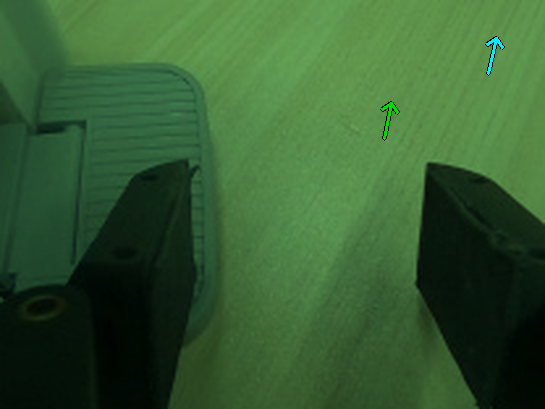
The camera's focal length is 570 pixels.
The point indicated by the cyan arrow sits 6.1in from the camera.
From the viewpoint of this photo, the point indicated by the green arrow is 5.7in away.
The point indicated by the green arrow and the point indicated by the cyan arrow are 1.5in apart.
